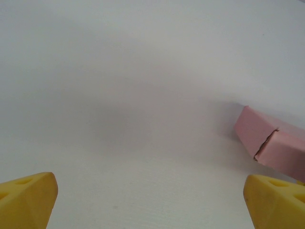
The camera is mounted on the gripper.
The estimated depth of the paper box at column 269, row 140 from the camera is 194 millimetres.
The segment joining the surface at column 128, row 195 and the paper box at column 269, row 140 has a length of 171 millimetres.
The distance between the lens and the surface at column 128, row 195 is 228 millimetres.
Measured from the camera, the surface at column 149, row 33 sits behind the surface at column 155, row 205 by 78 millimetres.
Checking the surface at column 233, row 48 against the surface at column 167, row 105, the one with less depth is the surface at column 167, row 105.
The surface at column 39, row 86 appears at a camera distance of 238 millimetres.
In camera coordinates, the surface at column 279, row 115 has a depth of 333 millimetres.
